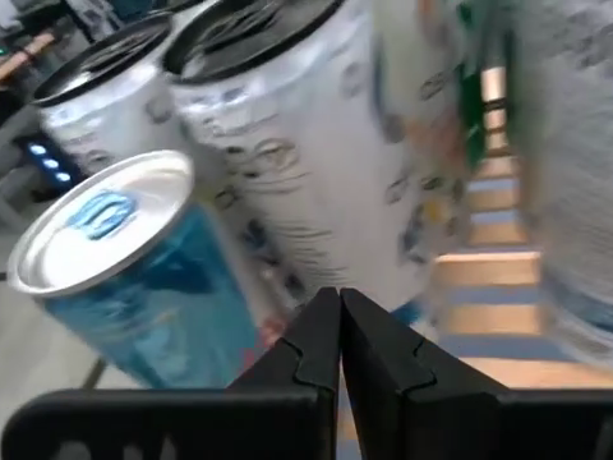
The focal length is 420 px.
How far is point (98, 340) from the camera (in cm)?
10.3
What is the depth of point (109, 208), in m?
0.110
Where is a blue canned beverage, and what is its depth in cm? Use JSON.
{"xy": [120, 263], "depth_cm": 9.2}
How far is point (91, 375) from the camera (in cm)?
162.2
